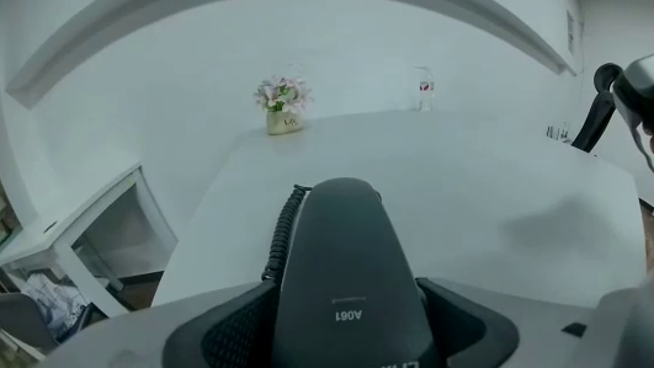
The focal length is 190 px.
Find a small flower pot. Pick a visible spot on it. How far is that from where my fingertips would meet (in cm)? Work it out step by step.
Where the fingertips would meet: at (359, 275), depth ≈ 11.0 cm
Small flower pot: at (282, 123), depth ≈ 56.3 cm
Ahead = object depth - fingertip depth = 56.3 - 11.0 = 45.3 cm
Right of the fingertips ≈ -21.5 cm
Down from the fingertips ≈ -27.0 cm
Straight-line distance = √(ahead² + right² + down²) = √(45.3² + (-21.5)² + (-27.0)²) = 57.0 cm
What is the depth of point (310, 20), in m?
0.592
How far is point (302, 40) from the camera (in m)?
0.623
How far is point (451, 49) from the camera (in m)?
0.823
